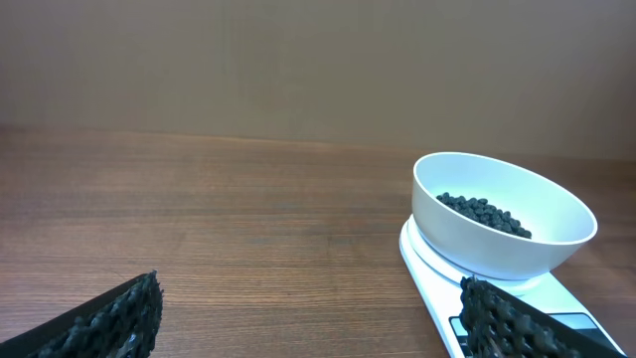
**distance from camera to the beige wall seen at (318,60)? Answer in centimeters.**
It's about 55.8 cm away.

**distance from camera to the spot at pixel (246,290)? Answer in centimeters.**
It's about 30.3 cm away.

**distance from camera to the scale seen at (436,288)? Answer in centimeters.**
It's about 30.0 cm away.

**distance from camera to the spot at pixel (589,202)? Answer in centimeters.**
It's about 54.7 cm away.

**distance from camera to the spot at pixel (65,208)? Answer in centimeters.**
It's about 37.1 cm away.

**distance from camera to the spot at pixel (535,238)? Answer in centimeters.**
It's about 35.0 cm away.

